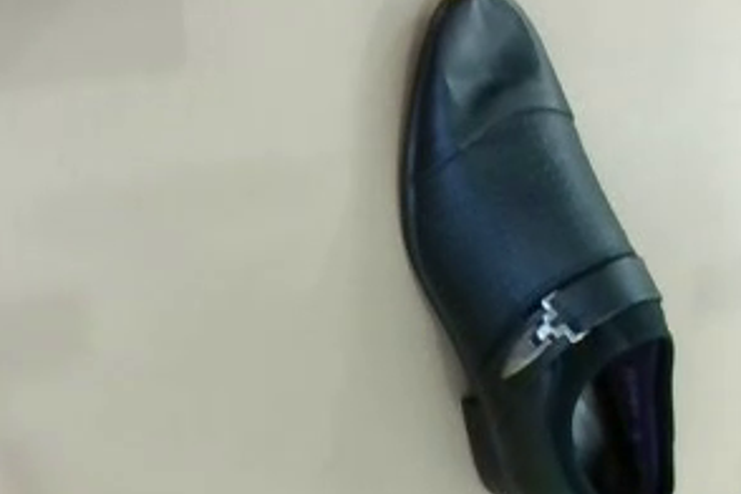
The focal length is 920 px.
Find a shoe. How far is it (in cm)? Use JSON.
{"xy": [543, 293], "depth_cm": 39.4}
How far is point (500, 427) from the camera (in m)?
0.43
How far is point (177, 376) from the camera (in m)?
0.40
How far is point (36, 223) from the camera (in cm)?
35.6
